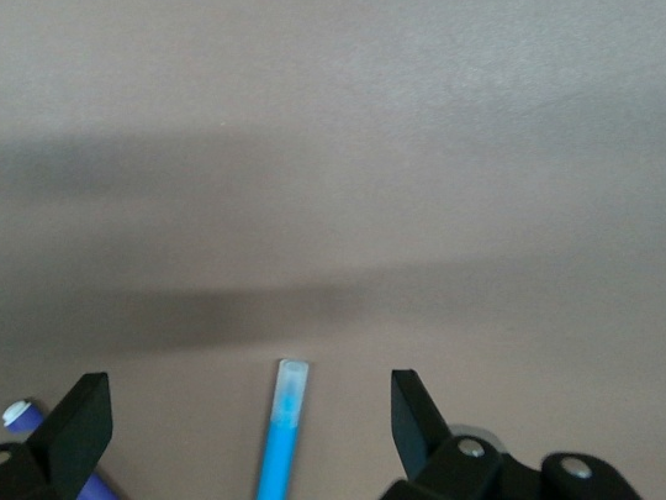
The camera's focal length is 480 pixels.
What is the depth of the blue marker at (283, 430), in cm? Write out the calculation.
True span ≈ 1.6 cm
Edge pixels: (268, 428), (297, 433)
Span in the image = √((297 - 268)² + (433 - 428)²) = 29 px
Depth = focal length × true span / span in the image = 480 × 1.6 / 29 = 26.5 cm
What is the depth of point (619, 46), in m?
0.227
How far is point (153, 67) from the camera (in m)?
0.233
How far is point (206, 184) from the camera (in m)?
0.244
